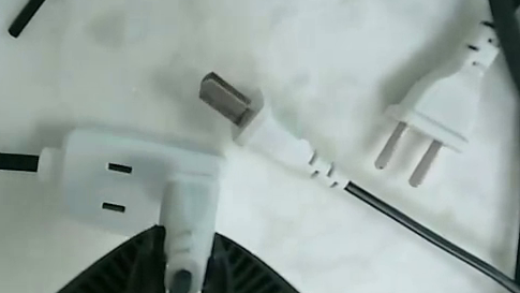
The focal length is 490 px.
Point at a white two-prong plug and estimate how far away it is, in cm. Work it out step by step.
Location: (437, 107)
Opposite edges: (419, 80), (469, 134)
Size in the image = √((469 − 419)² + (134 − 80)²) = 74 px
Actual size ≈ 2.1 cm
Distance from the camera = focal length × actual size ÷ size in the image = 490 × 2.1 ÷ 74 = 13.9 cm
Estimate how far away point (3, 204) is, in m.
0.161
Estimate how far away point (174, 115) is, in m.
0.154
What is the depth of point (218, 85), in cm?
14.0
